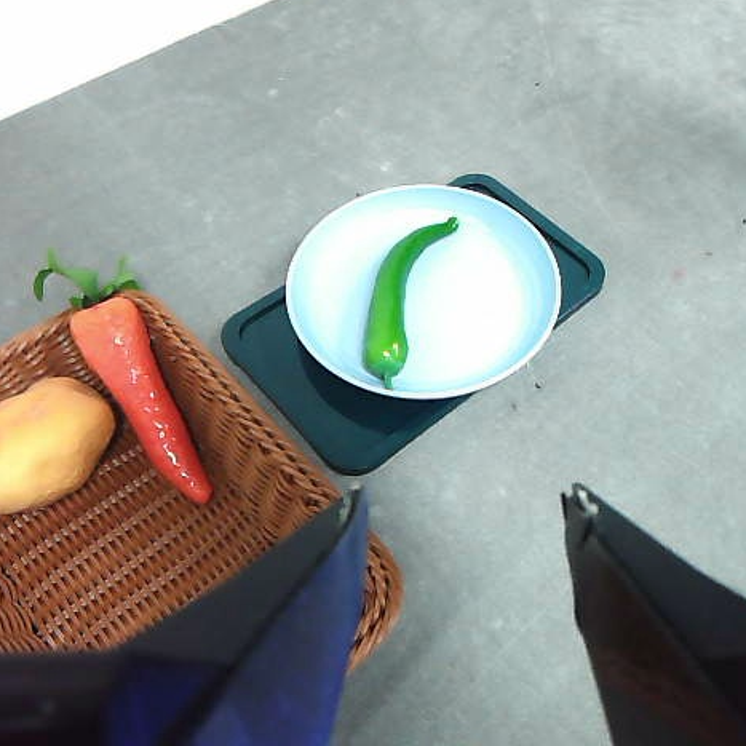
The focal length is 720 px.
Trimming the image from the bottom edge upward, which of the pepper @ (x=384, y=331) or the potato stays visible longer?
the pepper
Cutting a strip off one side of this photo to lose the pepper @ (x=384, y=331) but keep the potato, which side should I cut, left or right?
right
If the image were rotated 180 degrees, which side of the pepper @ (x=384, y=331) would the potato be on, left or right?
right
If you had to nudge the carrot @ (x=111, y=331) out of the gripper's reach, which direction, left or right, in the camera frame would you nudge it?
left
